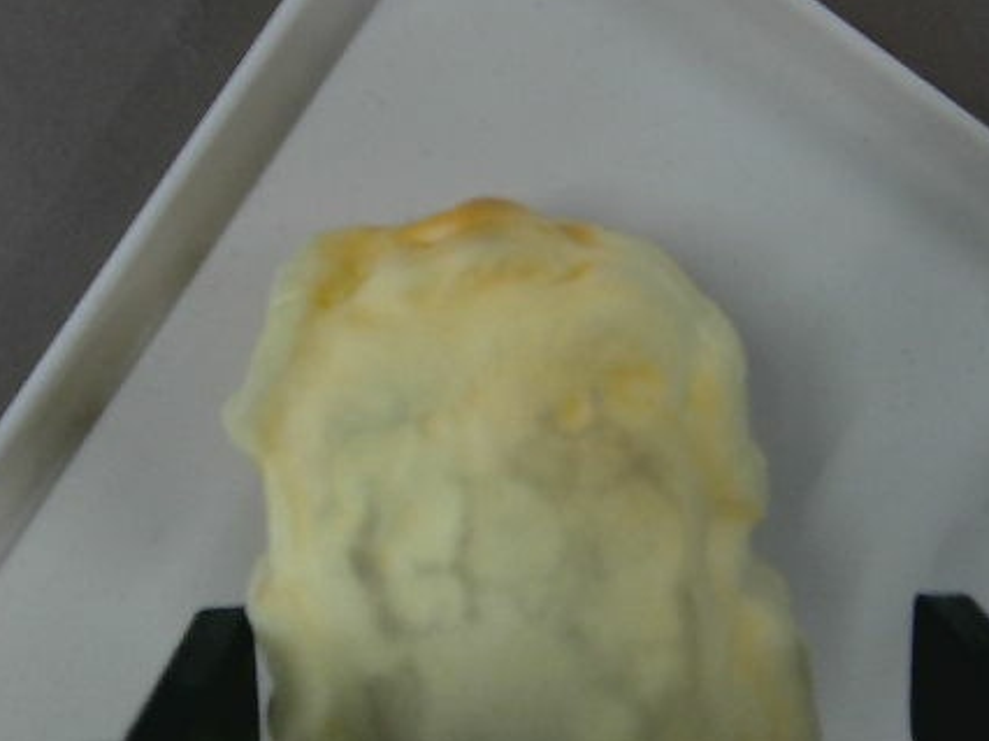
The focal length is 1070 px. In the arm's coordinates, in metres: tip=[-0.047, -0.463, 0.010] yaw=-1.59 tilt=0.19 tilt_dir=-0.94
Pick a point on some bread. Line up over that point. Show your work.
Bread: pixel (509, 593)
Spot straight below the gripper: (578, 631)
Offset right in the image ≈ -0.015 m
Offset up in the image ≈ 0.016 m
Image right, in the arm's axes = (cos(yaw), sin(yaw)) = (cos(-1.59), sin(-1.59)) = (-0.019, -1.000)
Image up, in the arm's axes = (-sin(yaw), cos(yaw)) = (1.000, -0.019)
Move = offset right × image right + offset up × image up = -0.015 × (-0.019, -1.000) + 0.016 × (1.000, -0.019) = (0.016, 0.015) m
Goal = tip + move = (-0.047, -0.463) + (0.016, 0.015) = (-0.031, -0.448) m
Distance to move = √(0.016² + 0.015²) = 0.022 m
Lined up to begin with (within 0.02 m)? 0.022 ≥ 0.02, so no
